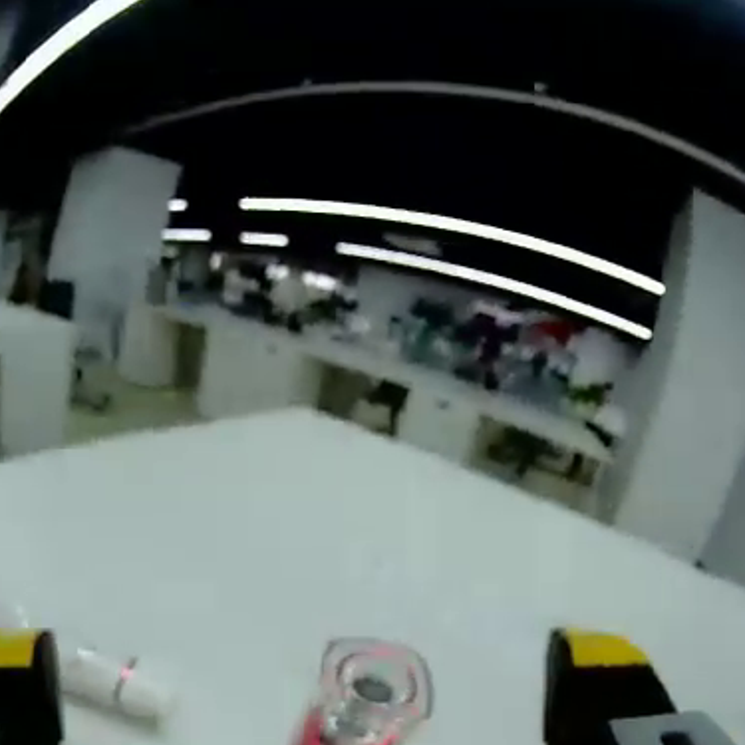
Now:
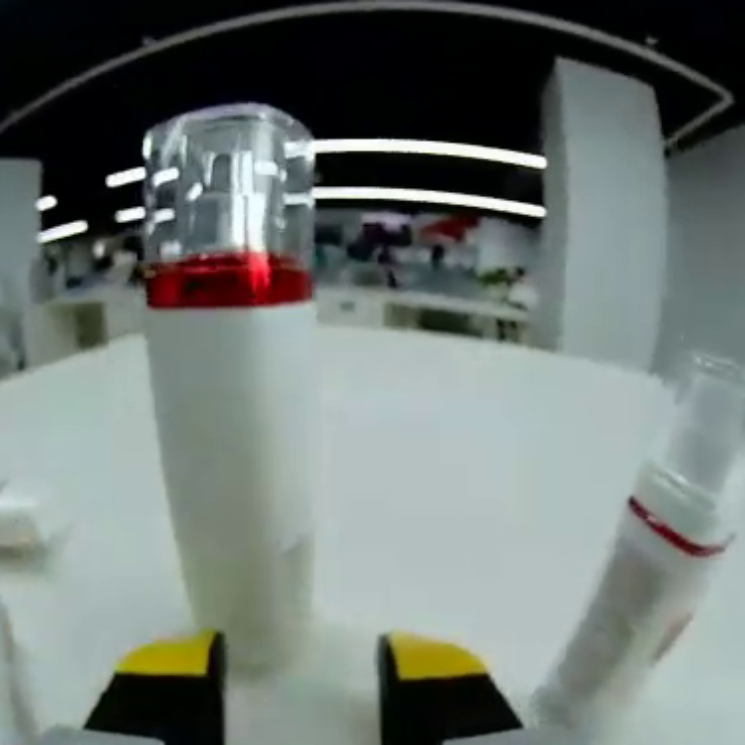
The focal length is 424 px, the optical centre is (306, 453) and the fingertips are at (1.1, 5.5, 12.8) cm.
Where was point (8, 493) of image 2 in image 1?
[143, 668]
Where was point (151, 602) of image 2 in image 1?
out of view
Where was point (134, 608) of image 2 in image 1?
out of view
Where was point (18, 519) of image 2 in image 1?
[150, 699]
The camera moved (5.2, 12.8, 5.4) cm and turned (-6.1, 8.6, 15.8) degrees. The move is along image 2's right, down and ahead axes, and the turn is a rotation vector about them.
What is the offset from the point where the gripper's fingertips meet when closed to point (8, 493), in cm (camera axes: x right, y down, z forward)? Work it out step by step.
In image 1: (143, 668)
Lens distortion: too large to triangulate
Depth ≈ 18.7 cm
Right of the camera ≈ -16.0 cm
Down from the camera ≈ 2.1 cm
From the fingertips = (right, down, depth) − fingertips = (-16.0, 2.1, 18.7) − (1.1, 5.5, 12.8) = (-17.1, -3.4, 5.9) cm
Would closing now pinch that exact spot? no
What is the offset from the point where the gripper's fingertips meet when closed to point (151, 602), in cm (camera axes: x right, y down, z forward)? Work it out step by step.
In image 1: out of view, so can't triangulate
Depth ≈ 16.3 cm
Right of the camera ≈ -6.5 cm
Down from the camera ≈ 6.3 cm
From the fingertips = (right, down, depth) − fingertips = (-6.5, 6.3, 16.3) − (1.1, 5.5, 12.8) = (-7.6, 0.8, 3.5) cm
Would closing now pinch that exact spot? no
